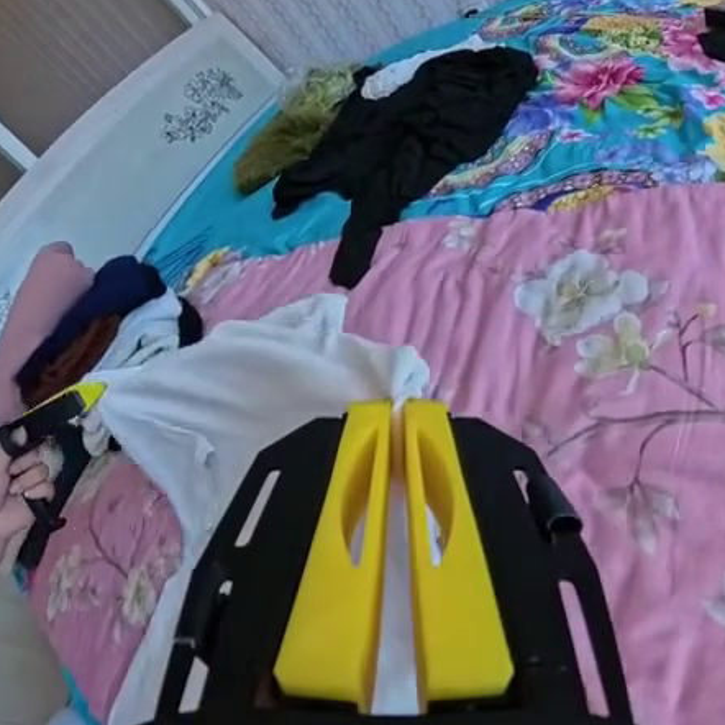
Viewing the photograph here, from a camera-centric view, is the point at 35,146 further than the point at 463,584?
Yes

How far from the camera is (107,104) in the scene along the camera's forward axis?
1220mm

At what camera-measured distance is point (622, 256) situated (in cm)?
37.9

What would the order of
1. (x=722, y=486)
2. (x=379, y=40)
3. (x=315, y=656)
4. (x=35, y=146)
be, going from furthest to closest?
(x=379, y=40) → (x=35, y=146) → (x=722, y=486) → (x=315, y=656)

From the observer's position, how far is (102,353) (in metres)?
0.724

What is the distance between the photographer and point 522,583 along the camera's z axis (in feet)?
0.218

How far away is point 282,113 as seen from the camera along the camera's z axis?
1.127m

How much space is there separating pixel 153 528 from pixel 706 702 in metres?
0.616

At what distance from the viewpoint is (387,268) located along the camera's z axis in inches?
22.69

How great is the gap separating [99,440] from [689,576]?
2.816 ft

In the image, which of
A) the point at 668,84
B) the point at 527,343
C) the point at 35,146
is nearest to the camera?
the point at 527,343

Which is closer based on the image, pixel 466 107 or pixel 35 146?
pixel 466 107

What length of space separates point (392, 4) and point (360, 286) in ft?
4.191

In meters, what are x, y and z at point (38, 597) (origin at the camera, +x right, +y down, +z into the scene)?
(-0.615, 0.419, 0.670)

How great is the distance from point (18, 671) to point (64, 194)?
59.98 inches

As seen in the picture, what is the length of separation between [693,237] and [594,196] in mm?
143

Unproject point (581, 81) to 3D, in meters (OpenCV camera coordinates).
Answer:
(0.339, -0.458, 0.613)

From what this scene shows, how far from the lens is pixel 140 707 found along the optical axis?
39.7 centimetres

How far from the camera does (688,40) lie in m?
0.526

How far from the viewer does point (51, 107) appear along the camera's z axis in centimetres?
118.5

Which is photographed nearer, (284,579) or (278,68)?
(284,579)

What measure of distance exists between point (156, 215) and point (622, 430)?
1438 millimetres

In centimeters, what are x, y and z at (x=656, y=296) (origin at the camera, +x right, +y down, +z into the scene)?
(24.5, -6.0, 33.6)
